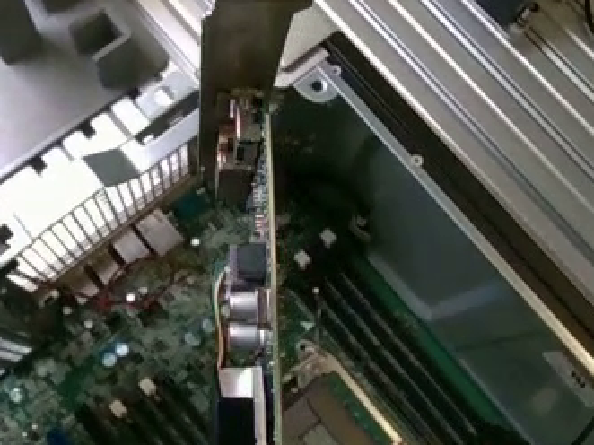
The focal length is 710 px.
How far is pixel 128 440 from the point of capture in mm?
389

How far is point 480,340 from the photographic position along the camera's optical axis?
0.373 meters

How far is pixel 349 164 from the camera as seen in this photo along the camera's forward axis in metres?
0.363

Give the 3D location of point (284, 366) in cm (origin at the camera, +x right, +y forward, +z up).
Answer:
(-0.8, 41.2, -8.4)

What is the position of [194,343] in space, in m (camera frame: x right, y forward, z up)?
(-0.059, 0.403, -0.070)

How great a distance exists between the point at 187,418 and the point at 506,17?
0.330m

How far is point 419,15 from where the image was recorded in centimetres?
50.5

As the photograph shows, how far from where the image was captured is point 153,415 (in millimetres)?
393

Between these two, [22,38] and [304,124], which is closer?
[304,124]

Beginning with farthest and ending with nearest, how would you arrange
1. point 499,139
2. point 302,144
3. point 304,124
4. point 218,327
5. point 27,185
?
point 499,139 → point 27,185 → point 218,327 → point 302,144 → point 304,124

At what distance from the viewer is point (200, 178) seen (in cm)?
41.2

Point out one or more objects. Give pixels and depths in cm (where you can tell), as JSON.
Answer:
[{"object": "silver bracket", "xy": [252, 13]}, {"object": "processor socket", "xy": [332, 433], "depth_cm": 40.5}]

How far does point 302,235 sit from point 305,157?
5.6 cm

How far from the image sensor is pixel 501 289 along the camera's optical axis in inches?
11.82

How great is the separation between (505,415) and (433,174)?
190mm

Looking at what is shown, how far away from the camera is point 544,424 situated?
1.231 feet

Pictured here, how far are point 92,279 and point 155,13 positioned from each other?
199 millimetres

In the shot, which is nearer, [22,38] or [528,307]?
[528,307]
